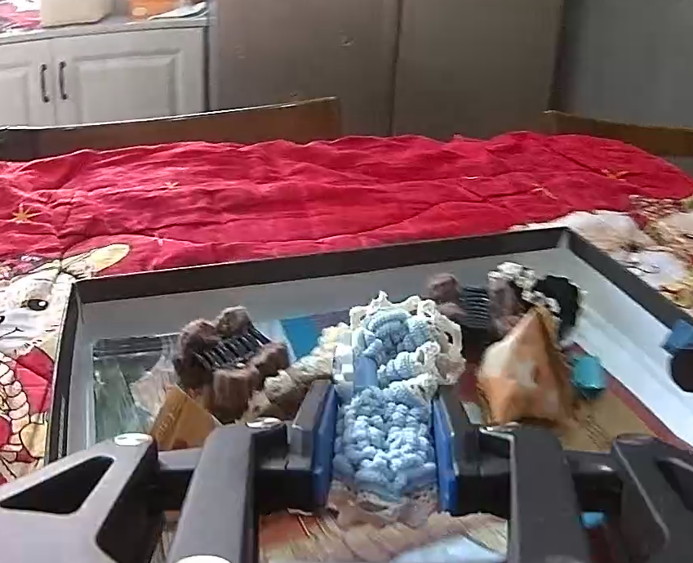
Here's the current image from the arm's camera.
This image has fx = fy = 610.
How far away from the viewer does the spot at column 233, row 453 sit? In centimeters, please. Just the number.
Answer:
9.7
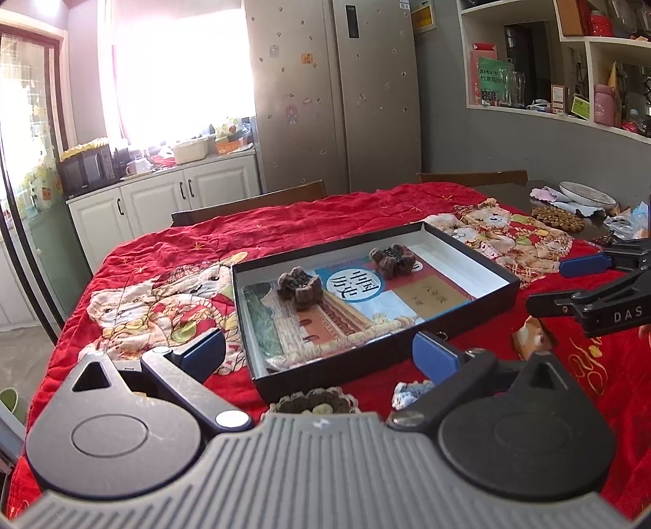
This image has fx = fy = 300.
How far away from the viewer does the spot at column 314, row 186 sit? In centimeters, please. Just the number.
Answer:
87.2
